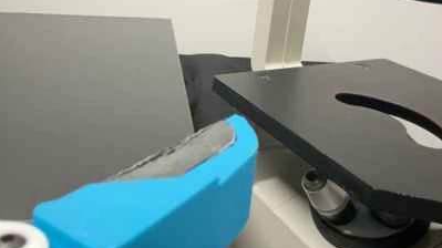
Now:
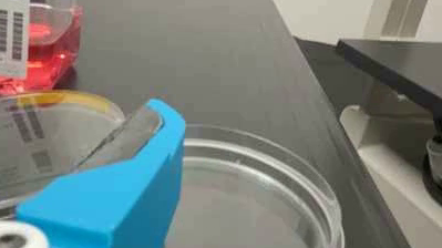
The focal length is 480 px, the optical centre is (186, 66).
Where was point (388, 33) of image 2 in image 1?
[272, 59]
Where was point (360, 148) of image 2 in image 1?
[254, 184]
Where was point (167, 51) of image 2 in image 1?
[30, 110]
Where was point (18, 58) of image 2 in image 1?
out of view
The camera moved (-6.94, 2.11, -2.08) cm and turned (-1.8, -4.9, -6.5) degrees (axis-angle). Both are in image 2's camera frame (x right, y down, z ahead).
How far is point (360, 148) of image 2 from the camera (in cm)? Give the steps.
In image 1: (254, 184)
Lens distortion: small
Without the rotation = (254, 184) rotated by (1.8, 4.9, 6.5) degrees = (283, 179)
Disparity in x = 283 - 360 = -77 px
Pixels from centre = 283 - 186 = 97 px
Depth = (focal length * move right - pixels from centre * move ahead) / disparity = (480 * (-6.94) - 97 * (-2.08)) / (-77) = (-3331.2 - (-201.76)) / (-77) = -3129.44 / (-77) = 40.6 cm
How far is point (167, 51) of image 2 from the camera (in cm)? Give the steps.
In image 1: (30, 110)
Lens distortion: small
Without the rotation = (30, 110) rotated by (1.8, 4.9, 6.5) degrees = (71, 79)
Disparity in x = 71 - 167 = -96 px
Pixels from centre = 71 - 186 = -115 px
Depth = (focal length * move right - pixels from centre * move ahead) / disparity = (480 * (-6.94) - (-115) * (-2.08)) / (-96) = (-3331.2 - 239.2) / (-96) = -3570.4 / (-96) = 37.2 cm
